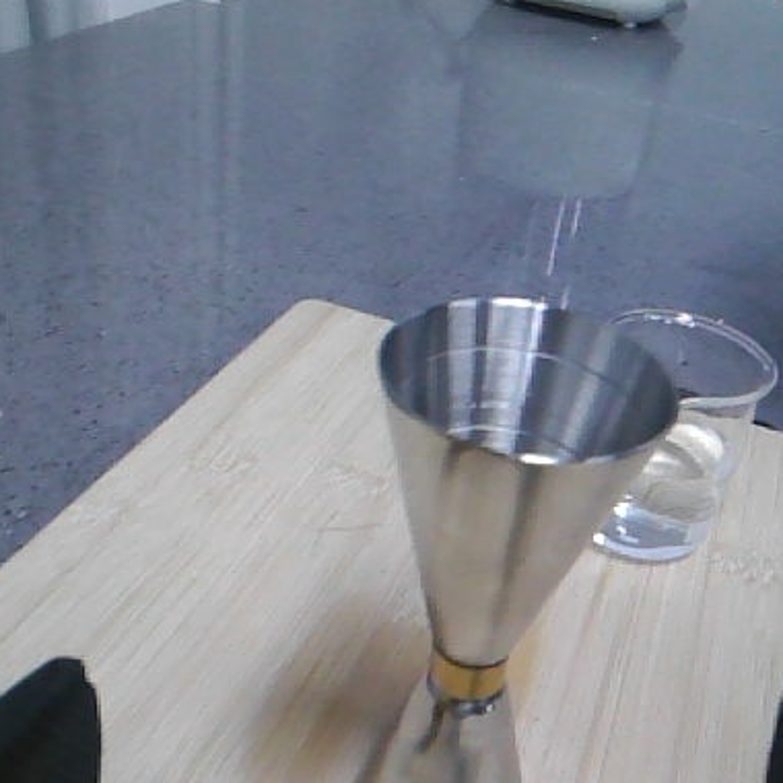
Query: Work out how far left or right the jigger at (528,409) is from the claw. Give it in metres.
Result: 0.016 m right.
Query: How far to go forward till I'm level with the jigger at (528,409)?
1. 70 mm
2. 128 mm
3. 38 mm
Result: 1
